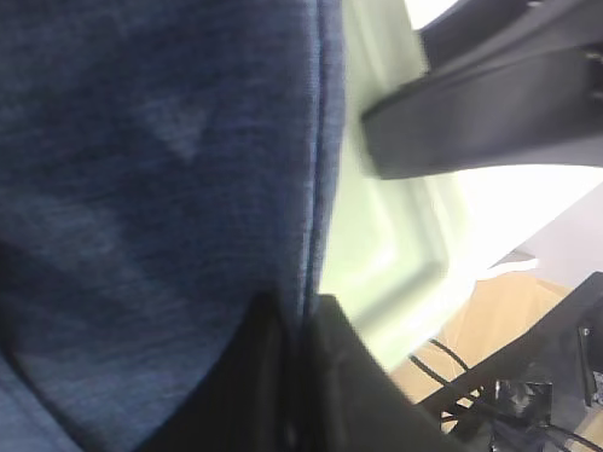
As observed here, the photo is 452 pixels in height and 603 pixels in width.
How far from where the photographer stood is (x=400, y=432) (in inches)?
2.95

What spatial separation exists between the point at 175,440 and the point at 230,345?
0.084 feet

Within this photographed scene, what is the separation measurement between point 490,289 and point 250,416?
78.97 inches

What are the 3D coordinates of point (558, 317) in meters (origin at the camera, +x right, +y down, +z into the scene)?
(0.240, 0.084, 0.574)

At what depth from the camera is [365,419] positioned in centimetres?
7.7

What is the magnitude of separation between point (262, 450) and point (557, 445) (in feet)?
1.979

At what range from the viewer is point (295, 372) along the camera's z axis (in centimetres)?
10.0

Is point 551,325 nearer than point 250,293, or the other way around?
point 250,293

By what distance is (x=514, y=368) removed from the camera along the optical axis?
0.558 metres

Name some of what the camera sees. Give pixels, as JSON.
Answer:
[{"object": "green lid", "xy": [371, 227]}]

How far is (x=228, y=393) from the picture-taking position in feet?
0.273

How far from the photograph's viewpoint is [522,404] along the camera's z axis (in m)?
0.561

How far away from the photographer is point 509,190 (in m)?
0.552

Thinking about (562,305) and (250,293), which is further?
(562,305)

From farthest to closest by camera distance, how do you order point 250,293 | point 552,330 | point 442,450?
1. point 552,330
2. point 250,293
3. point 442,450

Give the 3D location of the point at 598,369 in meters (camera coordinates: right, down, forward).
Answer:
(0.276, 0.132, 0.579)

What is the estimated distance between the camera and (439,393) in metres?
0.598
